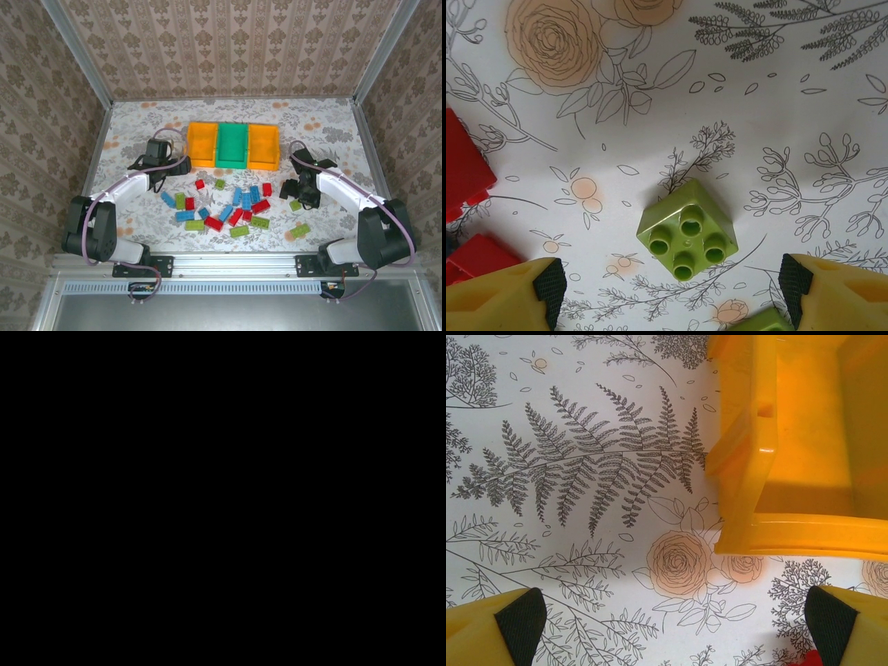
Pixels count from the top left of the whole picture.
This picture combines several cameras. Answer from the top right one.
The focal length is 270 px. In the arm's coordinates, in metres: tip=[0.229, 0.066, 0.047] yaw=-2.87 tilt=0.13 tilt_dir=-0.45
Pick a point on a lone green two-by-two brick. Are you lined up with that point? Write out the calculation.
Lone green two-by-two brick: at (687, 237)
Going straight down, the gripper lands at: (676, 235)
Offset right in the picture ≈ 0.005 m
Offset up in the picture ≈ -0.002 m
Picture right, in the arm's axes = (cos(yaw), sin(yaw)) = (cos(-2.87), sin(-2.87)) = (-0.963, -0.268)
Picture up, in the arm's axes = (-sin(yaw), cos(yaw)) = (0.268, -0.963)
Move = offset right * picture right + offset up * picture up = 0.005 * (-0.963, -0.268) + (-0.002) * (0.268, -0.963) = (-0.005, 0.001) m
Target = tip + move = (0.229, 0.066) + (-0.005, 0.001) = (0.224, 0.067) m
Length of the move = sqrt((-0.005)^2 + 0.001^2) = 0.005 m
Lined up (within 0.02 m)? 0.005 < 0.02, so yes
